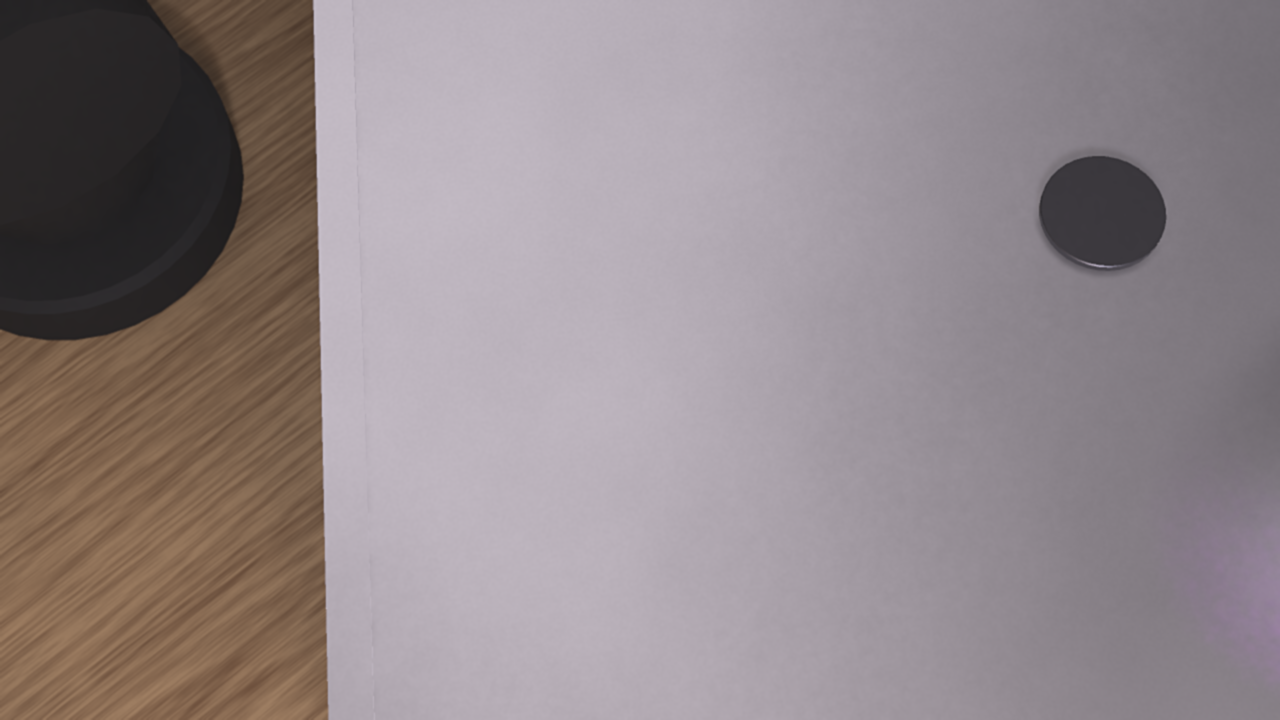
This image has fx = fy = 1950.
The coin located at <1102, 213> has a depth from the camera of 0.390 m.
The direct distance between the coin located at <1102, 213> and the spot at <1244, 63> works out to 0.049 m.
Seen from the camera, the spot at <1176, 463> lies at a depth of 0.371 m.
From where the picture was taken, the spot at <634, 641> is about 0.360 m away.
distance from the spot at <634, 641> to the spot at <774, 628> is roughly 0.026 m
